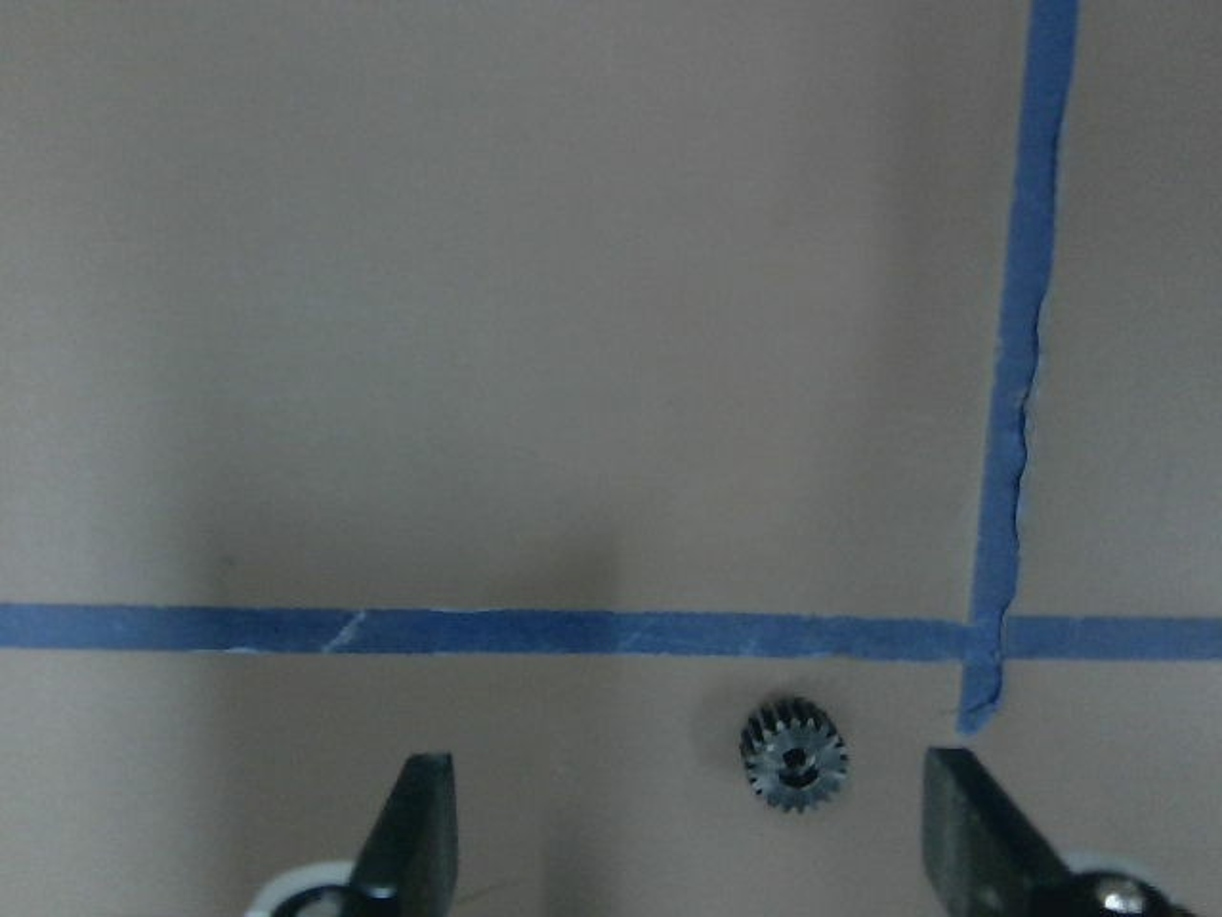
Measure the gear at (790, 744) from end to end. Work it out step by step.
Actual size ~ 2.6 cm
Edge pixels: (778, 702), (809, 806)
Size in pixels = sqrt((809 - 778)**2 + (806 - 702)**2) = 109 px
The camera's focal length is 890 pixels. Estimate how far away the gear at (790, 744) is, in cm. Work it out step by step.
Distance from the camera = focal length * actual size / size in pixels = 890 * 2.6 / 109 = 21.2 cm
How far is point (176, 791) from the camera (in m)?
0.202
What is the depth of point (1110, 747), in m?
0.212
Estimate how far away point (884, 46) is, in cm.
18.1
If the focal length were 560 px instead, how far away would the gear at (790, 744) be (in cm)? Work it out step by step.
Distance from the camera = focal length * actual size / size in pixels = 560 * 2.6 / 109 = 13.4 cm
